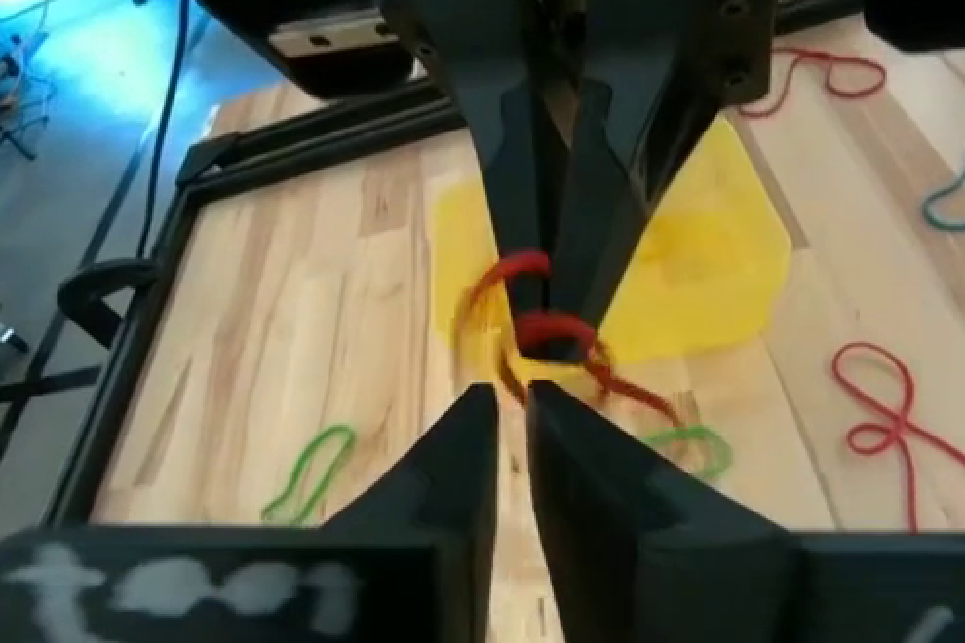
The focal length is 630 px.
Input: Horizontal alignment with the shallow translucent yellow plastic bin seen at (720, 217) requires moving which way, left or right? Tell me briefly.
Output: Confirmed: right.
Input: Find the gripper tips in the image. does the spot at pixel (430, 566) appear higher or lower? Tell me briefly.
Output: The spot at pixel (430, 566) is lower in the image.
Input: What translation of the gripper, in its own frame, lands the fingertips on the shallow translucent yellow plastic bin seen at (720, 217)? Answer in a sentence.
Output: You'd move 15.4 centimetres right, 3.1 centimetres down and 29.7 centimetres forward.
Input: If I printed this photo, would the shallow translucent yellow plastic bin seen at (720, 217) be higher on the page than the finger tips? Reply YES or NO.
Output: YES.
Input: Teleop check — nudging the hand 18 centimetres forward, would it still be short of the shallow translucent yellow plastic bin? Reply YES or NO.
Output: YES
